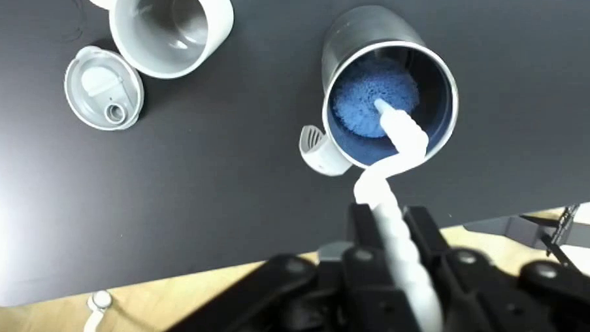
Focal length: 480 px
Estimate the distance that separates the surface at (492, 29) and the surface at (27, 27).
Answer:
About 50.0 cm.
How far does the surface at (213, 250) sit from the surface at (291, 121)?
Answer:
About 20.7 cm.
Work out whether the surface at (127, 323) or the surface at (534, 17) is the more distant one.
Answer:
The surface at (127, 323).
